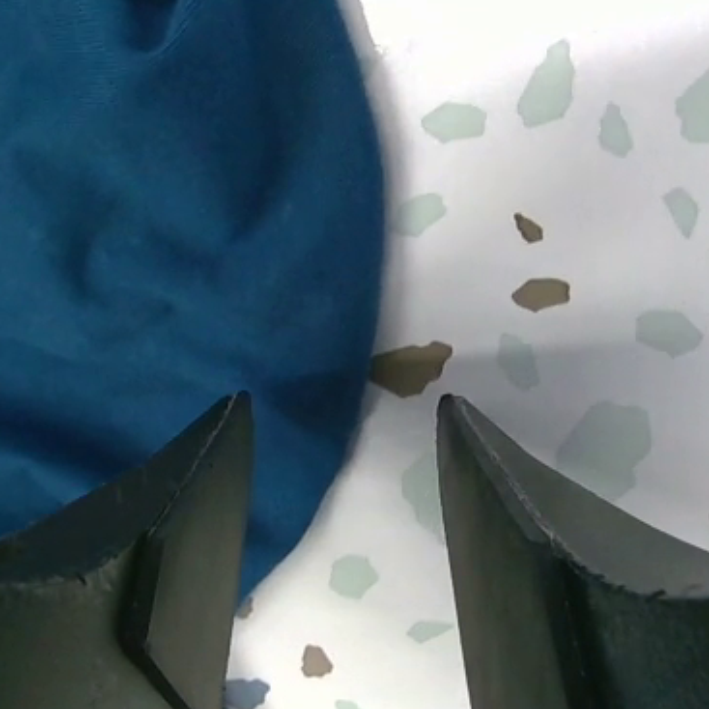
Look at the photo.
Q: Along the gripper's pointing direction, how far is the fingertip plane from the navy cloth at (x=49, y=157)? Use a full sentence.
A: Ignoring sideways offset, the navy cloth at (x=49, y=157) is ahead of the fingertips along the tool axis by 4.3cm.
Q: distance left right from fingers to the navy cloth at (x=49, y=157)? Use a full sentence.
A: The horizontal offset in the image from the tool tip to the navy cloth at (x=49, y=157) is 6.0cm left.
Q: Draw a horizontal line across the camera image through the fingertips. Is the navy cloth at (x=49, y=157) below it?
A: No.
